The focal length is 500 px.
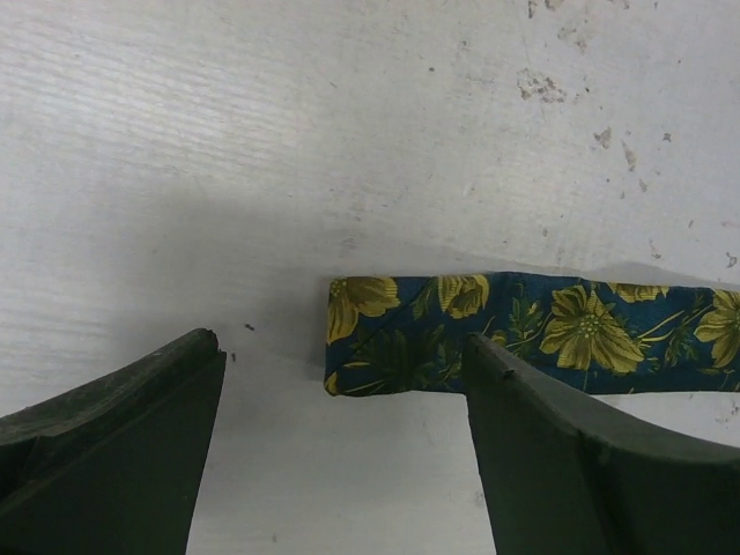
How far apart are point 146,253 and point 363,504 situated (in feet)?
0.409

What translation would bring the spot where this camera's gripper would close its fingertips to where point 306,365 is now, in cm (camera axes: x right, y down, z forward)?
(-1.3, 1.3, 2.9)

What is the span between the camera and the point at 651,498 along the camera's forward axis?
0.171 feet

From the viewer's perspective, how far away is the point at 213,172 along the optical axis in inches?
6.23

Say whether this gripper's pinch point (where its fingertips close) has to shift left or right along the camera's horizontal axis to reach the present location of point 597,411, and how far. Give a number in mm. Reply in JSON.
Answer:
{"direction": "right", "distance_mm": 49}

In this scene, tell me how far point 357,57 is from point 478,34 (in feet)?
0.151

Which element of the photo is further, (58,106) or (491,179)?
(491,179)

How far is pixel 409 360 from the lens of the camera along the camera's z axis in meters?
0.178

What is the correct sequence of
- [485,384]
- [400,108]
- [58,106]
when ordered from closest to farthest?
[485,384] → [58,106] → [400,108]

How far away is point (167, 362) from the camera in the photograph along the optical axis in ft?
0.362

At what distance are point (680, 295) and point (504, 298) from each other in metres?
0.085

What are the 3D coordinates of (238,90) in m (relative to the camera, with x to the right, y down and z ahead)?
(-0.041, -0.059, 0.157)

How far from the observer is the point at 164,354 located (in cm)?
11.7

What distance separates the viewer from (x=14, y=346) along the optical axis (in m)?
0.148

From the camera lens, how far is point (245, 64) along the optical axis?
0.156 m

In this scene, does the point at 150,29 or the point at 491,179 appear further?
the point at 491,179

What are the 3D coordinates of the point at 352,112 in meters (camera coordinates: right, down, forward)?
(-0.006, -0.056, 0.169)

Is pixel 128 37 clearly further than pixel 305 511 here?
No

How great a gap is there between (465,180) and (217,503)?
148 millimetres

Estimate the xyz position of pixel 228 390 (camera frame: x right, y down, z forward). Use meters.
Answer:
(-0.049, 0.039, 0.171)

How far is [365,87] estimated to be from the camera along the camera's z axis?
0.169m

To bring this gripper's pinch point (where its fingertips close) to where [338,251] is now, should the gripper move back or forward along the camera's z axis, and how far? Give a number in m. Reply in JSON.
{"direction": "forward", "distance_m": 0.026}

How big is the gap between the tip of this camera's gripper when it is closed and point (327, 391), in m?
0.032

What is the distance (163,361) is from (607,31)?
0.198 meters

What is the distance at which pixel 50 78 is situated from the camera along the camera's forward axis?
14.0 cm

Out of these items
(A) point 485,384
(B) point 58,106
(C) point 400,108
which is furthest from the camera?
(C) point 400,108

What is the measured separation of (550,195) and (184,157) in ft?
0.449
